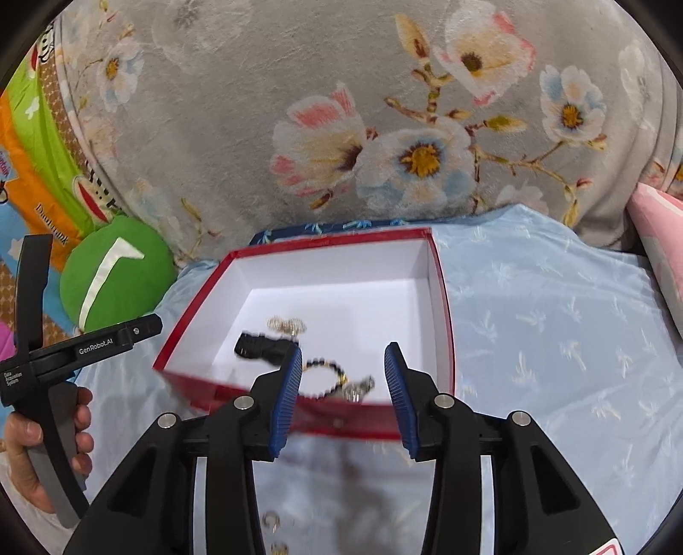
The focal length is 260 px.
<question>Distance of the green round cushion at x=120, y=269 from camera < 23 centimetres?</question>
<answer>nope</answer>
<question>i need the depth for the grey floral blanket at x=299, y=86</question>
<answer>around 30.7 centimetres</answer>
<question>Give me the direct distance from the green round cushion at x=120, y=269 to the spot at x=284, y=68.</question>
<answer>around 58.1 centimetres</answer>
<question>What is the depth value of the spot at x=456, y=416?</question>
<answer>around 6.9 centimetres</answer>
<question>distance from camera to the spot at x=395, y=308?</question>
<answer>around 36.9 centimetres</answer>
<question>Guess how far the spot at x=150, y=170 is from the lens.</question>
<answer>around 41.8 centimetres</answer>
